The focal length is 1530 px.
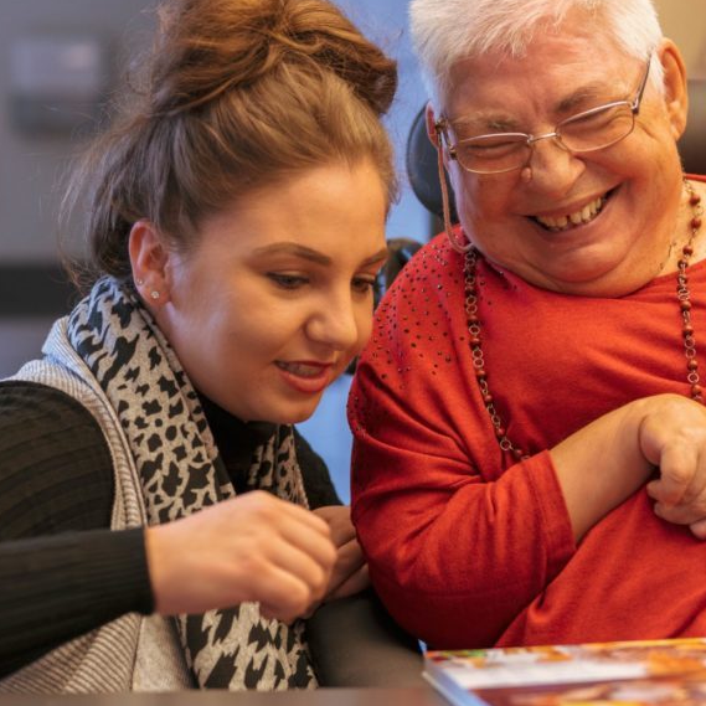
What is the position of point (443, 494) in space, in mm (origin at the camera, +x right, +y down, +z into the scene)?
(81, 126, 1357)

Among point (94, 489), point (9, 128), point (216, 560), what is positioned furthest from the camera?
point (9, 128)

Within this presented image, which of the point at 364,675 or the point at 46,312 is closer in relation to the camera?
the point at 364,675

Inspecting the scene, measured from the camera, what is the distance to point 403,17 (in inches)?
169

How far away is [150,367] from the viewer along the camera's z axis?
1.32 meters

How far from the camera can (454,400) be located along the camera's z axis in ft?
4.62

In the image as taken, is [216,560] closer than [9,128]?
Yes

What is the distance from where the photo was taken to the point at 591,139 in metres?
1.40

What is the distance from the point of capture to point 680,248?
1488mm

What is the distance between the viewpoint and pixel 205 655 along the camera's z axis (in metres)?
1.24

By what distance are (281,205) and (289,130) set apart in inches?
2.6

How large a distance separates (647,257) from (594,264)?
60mm

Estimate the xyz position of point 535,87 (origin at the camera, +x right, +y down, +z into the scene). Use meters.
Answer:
(0.16, -0.24, 1.38)

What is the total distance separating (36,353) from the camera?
4.65m

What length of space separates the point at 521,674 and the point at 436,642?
483 millimetres

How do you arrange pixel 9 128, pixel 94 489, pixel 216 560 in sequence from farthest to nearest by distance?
pixel 9 128 > pixel 94 489 > pixel 216 560

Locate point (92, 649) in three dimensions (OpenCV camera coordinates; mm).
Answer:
(-194, 222, 1151)

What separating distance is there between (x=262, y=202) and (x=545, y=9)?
1.06 feet

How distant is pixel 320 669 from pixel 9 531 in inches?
14.6

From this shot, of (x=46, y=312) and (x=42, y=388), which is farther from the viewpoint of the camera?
(x=46, y=312)

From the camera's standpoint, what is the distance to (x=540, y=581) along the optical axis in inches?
51.5

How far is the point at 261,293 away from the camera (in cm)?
126

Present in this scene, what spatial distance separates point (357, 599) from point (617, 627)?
27cm
